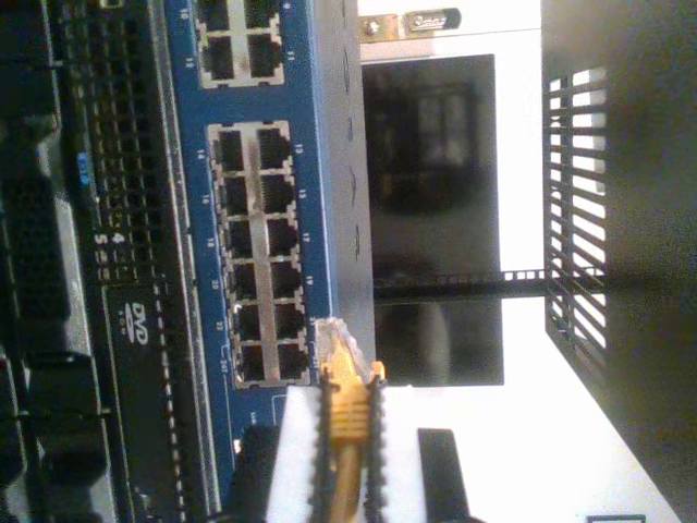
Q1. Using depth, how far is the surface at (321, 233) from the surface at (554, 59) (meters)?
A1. 0.401 m

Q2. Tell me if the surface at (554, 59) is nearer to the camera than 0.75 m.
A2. Yes

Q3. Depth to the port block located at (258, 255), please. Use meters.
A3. 0.214 m

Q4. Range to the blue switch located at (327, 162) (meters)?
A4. 0.218 m

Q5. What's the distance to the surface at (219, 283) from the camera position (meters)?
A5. 0.216 m

